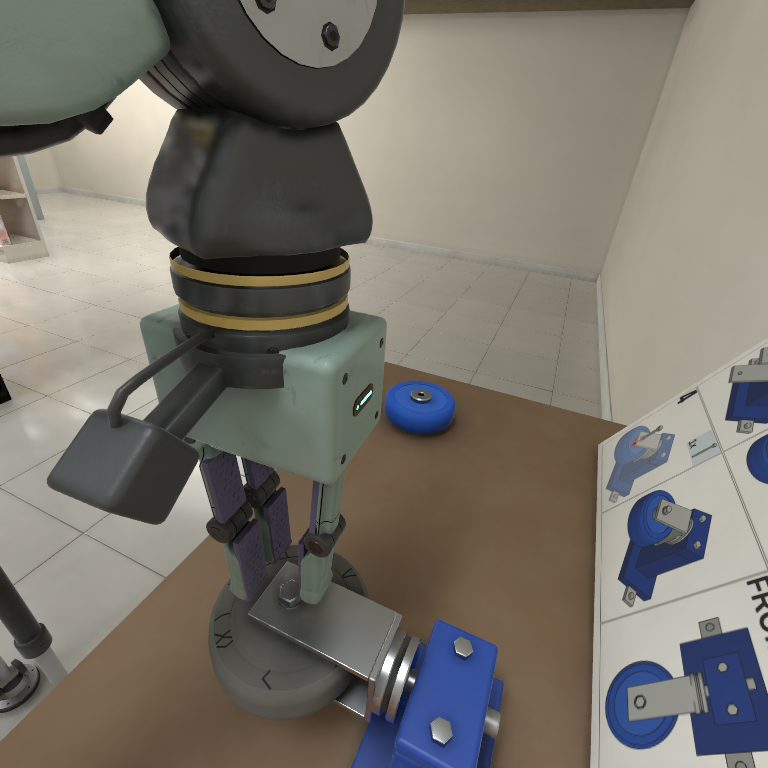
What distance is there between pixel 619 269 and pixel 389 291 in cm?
185.4

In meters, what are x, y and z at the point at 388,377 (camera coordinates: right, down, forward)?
(0.008, -0.011, 0.702)

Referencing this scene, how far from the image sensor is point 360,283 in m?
3.92

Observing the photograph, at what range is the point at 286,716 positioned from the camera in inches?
8.96

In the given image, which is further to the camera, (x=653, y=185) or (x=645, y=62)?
(x=645, y=62)

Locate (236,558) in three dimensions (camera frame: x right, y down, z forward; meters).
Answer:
(-0.077, 0.091, 0.216)

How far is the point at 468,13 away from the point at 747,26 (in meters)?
3.26

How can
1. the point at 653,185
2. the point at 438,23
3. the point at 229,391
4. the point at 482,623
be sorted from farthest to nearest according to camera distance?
the point at 438,23, the point at 653,185, the point at 482,623, the point at 229,391

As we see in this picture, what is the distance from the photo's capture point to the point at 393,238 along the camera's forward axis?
5250 millimetres

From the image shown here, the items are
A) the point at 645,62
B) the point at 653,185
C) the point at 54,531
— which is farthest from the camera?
the point at 645,62

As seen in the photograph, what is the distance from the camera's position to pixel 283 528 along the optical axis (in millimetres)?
253

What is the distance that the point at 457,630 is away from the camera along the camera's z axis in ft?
0.84

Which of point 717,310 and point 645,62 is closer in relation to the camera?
point 717,310

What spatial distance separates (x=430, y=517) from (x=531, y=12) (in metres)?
5.03

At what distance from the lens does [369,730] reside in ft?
0.90

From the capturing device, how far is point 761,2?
4.972 feet

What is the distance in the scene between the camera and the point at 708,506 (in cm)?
34.2

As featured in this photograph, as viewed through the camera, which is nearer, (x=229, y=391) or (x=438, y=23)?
(x=229, y=391)

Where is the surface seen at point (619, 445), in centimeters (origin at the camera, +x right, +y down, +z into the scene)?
(29.7, 7.8, 52.4)

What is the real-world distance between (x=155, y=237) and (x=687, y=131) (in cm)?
511.4

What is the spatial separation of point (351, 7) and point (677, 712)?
37.6 cm

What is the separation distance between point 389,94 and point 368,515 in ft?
17.31

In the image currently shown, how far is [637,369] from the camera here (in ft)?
5.91
